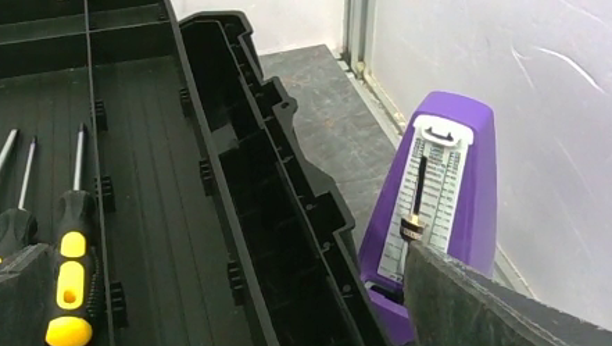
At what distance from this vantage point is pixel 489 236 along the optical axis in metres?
0.406

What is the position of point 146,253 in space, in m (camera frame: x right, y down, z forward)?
(-0.073, 0.037, 0.266)

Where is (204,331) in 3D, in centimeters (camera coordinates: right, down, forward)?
(-4.1, 6.4, 23.8)

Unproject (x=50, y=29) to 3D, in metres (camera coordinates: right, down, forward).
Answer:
(-0.191, -0.107, 0.429)

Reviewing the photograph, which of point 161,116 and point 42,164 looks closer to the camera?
point 42,164

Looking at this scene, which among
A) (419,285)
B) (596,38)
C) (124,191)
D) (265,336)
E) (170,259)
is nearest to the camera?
(419,285)

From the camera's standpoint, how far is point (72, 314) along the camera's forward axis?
0.213 meters

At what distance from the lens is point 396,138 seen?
26.15 inches

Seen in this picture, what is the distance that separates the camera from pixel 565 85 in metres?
0.453

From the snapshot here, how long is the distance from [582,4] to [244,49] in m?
0.230

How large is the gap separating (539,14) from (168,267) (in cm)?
34.6

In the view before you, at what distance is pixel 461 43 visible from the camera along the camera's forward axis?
0.578 meters

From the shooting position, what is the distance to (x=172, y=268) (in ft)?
0.855

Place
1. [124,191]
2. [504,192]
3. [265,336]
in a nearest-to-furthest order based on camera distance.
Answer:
1. [265,336]
2. [124,191]
3. [504,192]

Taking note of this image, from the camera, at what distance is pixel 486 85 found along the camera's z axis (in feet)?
1.808

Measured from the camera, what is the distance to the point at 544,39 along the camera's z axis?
0.465 metres

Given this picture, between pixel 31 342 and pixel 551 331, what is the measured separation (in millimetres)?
103

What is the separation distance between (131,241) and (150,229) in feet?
0.035

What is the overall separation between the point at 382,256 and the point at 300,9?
0.457 meters

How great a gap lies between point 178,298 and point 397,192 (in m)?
0.170

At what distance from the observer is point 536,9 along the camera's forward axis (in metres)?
0.467

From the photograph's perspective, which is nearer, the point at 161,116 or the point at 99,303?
the point at 99,303

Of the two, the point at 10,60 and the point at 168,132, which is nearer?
the point at 168,132
